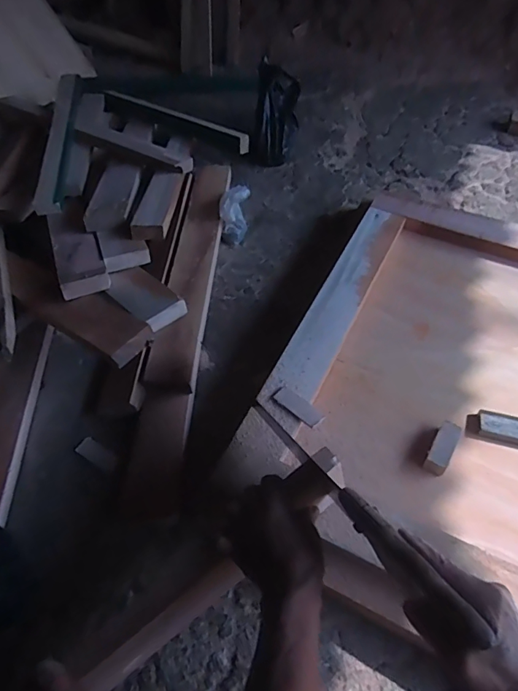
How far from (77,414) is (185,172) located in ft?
1.92

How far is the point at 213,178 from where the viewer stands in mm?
1123

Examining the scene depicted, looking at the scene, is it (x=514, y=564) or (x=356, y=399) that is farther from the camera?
(x=356, y=399)

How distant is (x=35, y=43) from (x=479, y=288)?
4.987 feet

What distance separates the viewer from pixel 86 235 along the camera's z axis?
87.8cm

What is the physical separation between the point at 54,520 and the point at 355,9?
5.962 ft

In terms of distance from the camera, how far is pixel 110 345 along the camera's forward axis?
69.4 centimetres

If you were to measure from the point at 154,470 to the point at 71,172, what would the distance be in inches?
27.11

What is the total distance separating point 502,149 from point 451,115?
0.20 m

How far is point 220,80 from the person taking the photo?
161.6cm

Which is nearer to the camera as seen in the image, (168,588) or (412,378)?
(168,588)

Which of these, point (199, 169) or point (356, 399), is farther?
point (199, 169)

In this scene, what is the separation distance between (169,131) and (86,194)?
38.5 centimetres

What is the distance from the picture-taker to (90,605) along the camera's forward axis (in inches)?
24.61

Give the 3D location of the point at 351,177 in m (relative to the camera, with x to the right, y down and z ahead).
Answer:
(0.240, -0.434, 1.201)

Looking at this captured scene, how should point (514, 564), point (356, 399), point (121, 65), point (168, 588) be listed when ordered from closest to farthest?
point (514, 564)
point (168, 588)
point (356, 399)
point (121, 65)

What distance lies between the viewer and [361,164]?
124.1 cm

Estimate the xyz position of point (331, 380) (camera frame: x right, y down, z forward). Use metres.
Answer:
(0.122, 0.058, 0.780)

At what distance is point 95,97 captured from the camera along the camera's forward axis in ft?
4.58

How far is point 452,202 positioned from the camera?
3.780 feet

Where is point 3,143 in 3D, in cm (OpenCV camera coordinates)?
(-70.5, -55.9, 128.7)

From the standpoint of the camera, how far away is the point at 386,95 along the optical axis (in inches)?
55.30

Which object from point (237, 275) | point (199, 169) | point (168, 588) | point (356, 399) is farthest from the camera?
point (199, 169)
